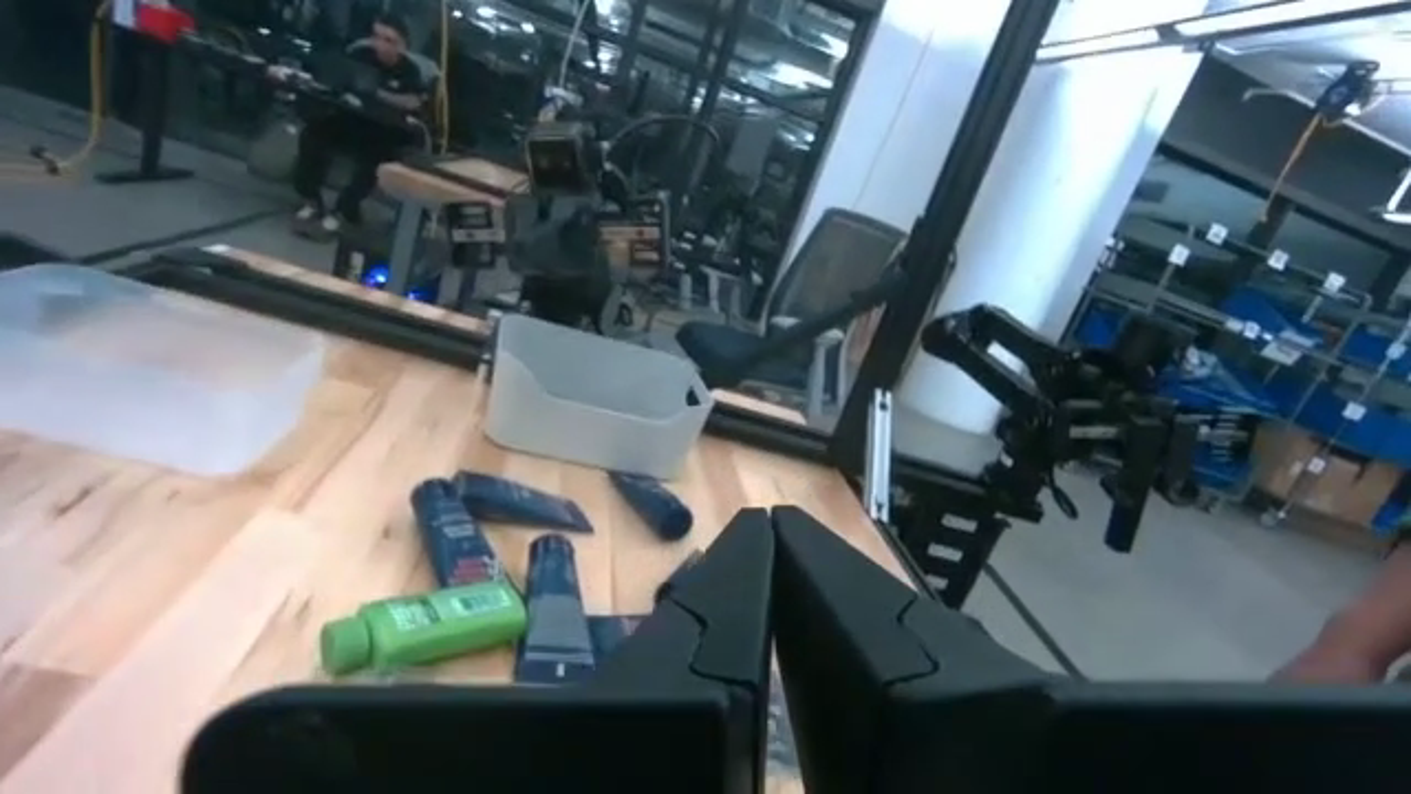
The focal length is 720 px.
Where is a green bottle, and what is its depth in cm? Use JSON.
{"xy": [419, 629], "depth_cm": 35.0}
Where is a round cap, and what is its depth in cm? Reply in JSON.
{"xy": [345, 640], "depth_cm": 33.5}
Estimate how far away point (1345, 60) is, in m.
3.653
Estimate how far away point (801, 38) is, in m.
3.691
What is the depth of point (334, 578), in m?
0.396
